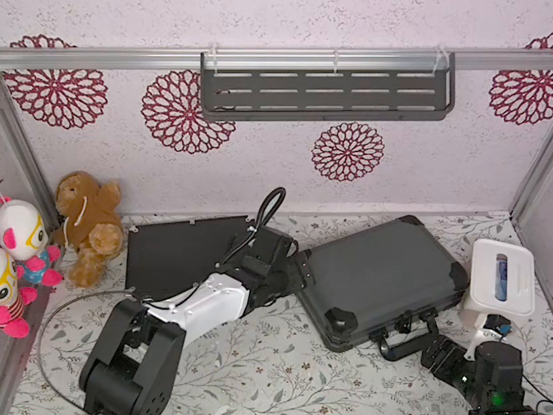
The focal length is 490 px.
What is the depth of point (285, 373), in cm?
96.3
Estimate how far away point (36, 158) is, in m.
1.133
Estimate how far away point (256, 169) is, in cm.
118.3
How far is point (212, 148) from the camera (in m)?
1.137
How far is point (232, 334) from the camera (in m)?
1.021
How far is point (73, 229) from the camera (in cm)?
112.6
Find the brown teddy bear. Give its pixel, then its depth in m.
(92, 230), 1.002 m
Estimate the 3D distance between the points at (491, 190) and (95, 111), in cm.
97.2
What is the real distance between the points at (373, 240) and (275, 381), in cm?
36.8
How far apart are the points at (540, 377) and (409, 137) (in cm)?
57.6
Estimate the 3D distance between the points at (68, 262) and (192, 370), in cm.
42.3
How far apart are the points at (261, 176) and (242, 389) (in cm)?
52.5
